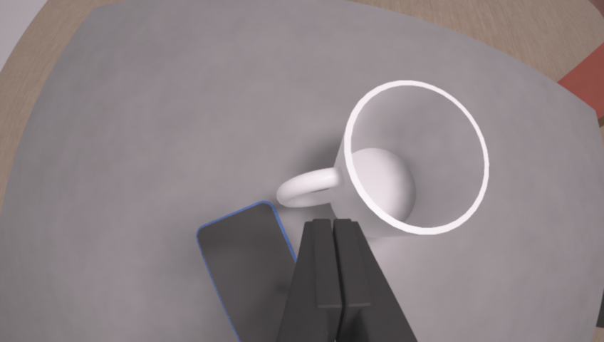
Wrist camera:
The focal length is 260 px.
<question>I want to know how far the phone @ column 250, row 268 is from the camera.</question>
<answer>About 189 mm</answer>
<question>What's the distance from my viewpoint to the mug @ column 401, row 164?</question>
<answer>About 211 mm</answer>
<question>Depth of point column 123, row 271 from the viewer?</question>
<answer>About 196 mm</answer>
<question>Compute the depth difference, point column 204, row 55 minus point column 403, row 216.</question>
<answer>About 55 mm</answer>
<question>Estimate how far from the lens point column 290, row 218 is.</question>
<answer>About 206 mm</answer>
<question>Give me the depth of point column 555, row 148.</question>
<answer>About 214 mm</answer>
